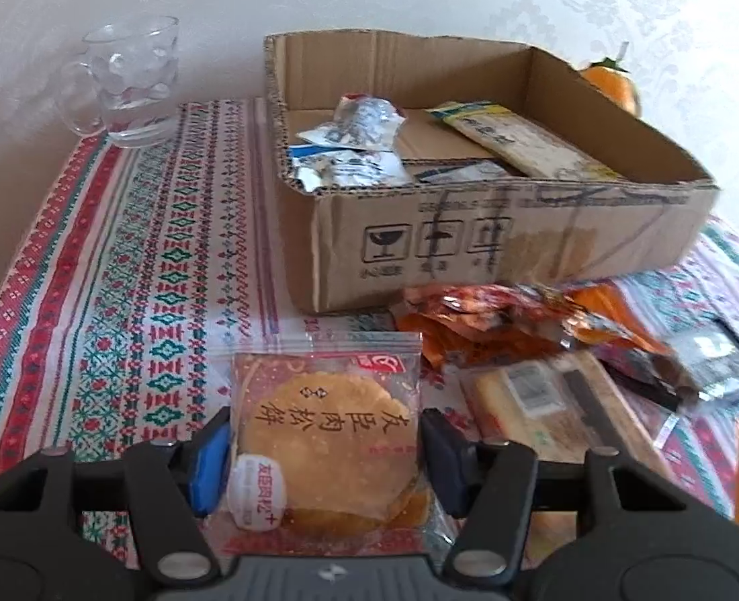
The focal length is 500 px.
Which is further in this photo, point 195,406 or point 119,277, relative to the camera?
point 119,277

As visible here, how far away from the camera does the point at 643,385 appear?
21.3 centimetres

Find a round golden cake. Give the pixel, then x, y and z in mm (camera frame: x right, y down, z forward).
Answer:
[330, 440], at (-10, 38, 132)

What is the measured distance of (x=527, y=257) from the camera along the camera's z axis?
0.783ft

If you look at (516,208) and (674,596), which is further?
(516,208)

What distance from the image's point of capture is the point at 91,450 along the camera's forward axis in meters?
0.171

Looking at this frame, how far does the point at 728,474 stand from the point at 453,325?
15.7 cm

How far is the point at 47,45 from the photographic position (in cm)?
34.2

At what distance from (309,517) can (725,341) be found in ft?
0.809

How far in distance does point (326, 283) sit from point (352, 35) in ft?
0.862

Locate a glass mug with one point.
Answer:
(133, 80)

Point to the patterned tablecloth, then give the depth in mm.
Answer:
(122, 278), 246 mm

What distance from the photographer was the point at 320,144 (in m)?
0.320

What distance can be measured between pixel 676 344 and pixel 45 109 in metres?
0.532

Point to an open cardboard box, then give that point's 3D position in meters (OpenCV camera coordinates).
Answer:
(506, 245), at (0.065, -0.026, 0.229)

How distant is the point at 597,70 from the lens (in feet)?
1.373

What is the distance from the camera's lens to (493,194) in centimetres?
20.6

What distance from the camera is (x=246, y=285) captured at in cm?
25.3

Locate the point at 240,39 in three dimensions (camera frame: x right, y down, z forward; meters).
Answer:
(-0.113, -0.236, 0.398)

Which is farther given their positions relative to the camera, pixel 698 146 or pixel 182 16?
pixel 698 146

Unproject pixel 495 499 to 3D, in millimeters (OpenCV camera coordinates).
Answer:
(22, 34, 78)
